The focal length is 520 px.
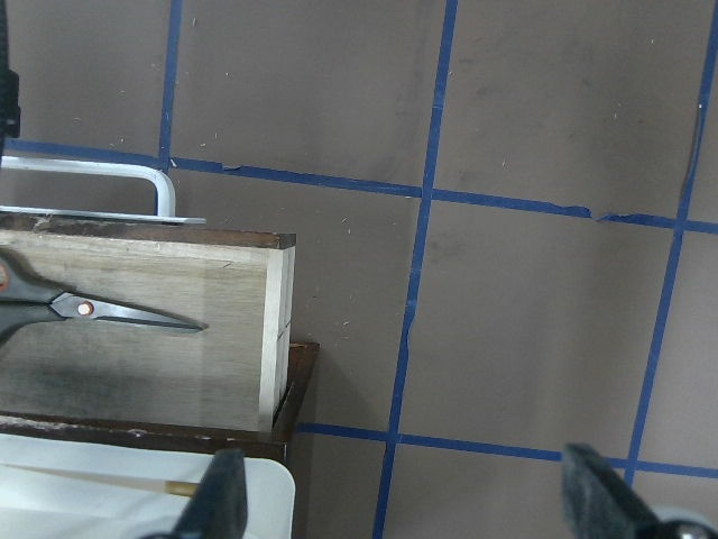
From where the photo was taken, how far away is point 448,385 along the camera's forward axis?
503mm

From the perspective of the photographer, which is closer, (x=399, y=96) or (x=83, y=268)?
(x=83, y=268)

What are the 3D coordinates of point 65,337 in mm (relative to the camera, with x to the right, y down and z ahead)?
(-209, 47, 368)

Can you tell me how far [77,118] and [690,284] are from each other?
23.16 inches

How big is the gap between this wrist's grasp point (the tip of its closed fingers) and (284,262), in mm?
218

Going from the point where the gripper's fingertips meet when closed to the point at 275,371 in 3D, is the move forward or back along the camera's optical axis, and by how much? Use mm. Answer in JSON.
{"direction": "forward", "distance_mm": 160}

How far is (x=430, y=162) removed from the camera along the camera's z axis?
47.6cm

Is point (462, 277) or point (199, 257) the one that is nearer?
point (199, 257)

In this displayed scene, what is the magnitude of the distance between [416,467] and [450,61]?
38.5 centimetres

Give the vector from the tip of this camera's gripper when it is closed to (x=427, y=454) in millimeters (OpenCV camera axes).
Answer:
(54, 122, 351)

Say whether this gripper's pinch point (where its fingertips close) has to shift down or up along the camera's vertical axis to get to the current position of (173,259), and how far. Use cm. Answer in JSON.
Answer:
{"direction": "up", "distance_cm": 6.6}

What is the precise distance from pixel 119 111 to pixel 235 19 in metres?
0.133

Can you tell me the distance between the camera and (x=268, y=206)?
18.96 inches

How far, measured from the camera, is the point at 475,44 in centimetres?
46.3

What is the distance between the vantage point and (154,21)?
46.1cm

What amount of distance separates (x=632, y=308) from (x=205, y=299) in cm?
38.8

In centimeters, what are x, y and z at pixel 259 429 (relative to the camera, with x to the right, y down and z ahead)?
(-6.2, 9.7, 31.8)

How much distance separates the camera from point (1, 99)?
10.88 inches

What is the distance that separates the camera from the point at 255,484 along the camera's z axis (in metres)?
0.287

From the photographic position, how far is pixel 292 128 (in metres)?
0.473

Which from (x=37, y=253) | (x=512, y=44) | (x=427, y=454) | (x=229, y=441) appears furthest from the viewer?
(x=427, y=454)

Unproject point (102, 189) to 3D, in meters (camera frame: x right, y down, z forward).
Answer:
(-0.237, -0.076, 0.479)

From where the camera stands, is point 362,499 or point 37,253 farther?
point 362,499

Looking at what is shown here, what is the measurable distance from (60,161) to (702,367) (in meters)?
0.637

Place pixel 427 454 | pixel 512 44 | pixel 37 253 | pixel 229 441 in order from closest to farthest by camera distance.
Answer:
pixel 229 441
pixel 37 253
pixel 512 44
pixel 427 454

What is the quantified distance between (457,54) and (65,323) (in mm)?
387

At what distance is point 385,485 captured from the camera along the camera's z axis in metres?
0.516
